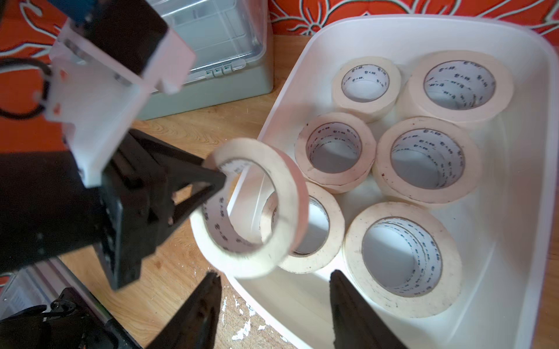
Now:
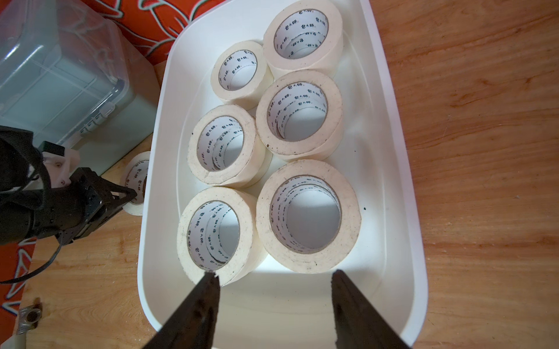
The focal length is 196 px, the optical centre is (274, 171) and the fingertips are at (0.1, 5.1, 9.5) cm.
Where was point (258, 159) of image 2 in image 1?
[361, 179]
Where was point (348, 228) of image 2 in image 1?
[442, 293]
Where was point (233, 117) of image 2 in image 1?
[355, 130]
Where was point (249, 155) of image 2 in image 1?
[361, 174]
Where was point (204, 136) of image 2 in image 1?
[316, 132]
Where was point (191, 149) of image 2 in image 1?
[301, 138]
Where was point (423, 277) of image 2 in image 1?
out of view
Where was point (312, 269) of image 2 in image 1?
[391, 308]
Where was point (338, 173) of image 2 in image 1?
[450, 238]
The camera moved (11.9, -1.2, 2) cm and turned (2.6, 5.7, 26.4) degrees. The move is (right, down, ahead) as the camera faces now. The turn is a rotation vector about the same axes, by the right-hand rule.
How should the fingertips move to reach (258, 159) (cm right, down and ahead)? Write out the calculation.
Same point in image 1: (361, 179)
Lens distortion: small
Without the rotation = (361, 179) rotated by (-2.6, -5.7, -26.4) degrees = (336, 153)
Parallax in x = 336 - 258 = 78 px
Pixels from centre = 336 - 274 = 62 px
Depth = (focal length * move right - pixels from centre * move ahead) / parallax = (196 * 11.9 - 62 * 2) / 78 = (2332.4 - 124) / 78 = 2208.4 / 78 = 28.3 cm
Right of the camera = (x - centre x) * depth / focal length = (258 - 274) * 28.3 / 196 = -2.3 cm
Down from the camera = (y - centre y) * depth / focal length = (159 - 171) * 28.3 / 196 = -1.7 cm
From the fingertips = (right, down, depth) - fingertips = (-2.3, -1.7, 28.3) - (0.1, 5.1, 9.5) = (-2.4, -6.8, 18.8) cm
Between the fingers? no
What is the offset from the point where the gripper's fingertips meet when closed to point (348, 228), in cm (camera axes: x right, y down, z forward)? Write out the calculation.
Same point in image 1: (442, 293)
Lens distortion: small
Without the rotation = (442, 293) rotated by (-2.6, -5.7, -26.4) degrees = (449, 216)
Parallax in x = 449 - 348 = 101 px
Pixels from centre = 449 - 274 = 175 px
Depth = (focal length * move right - pixels from centre * move ahead) / parallax = (196 * 11.9 - 175 * 2) / 101 = (2332.4 - 350) / 101 = 1982.4 / 101 = 19.6 cm
Right of the camera ≈ 7.4 cm
Down from the camera ≈ 5.3 cm
From the fingertips = (right, down, depth) - fingertips = (7.4, 5.3, 19.6) - (0.1, 5.1, 9.5) = (7.3, 0.2, 10.1) cm
Between the fingers? no
